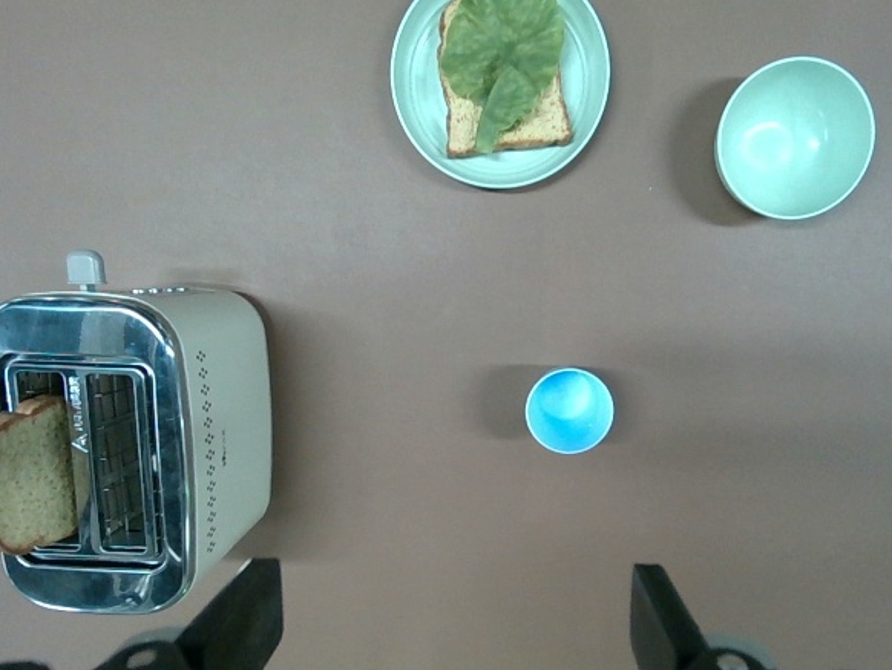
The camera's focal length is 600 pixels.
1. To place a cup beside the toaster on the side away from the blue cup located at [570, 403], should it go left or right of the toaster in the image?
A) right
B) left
B
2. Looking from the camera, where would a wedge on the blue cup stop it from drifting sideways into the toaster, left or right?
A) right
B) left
B
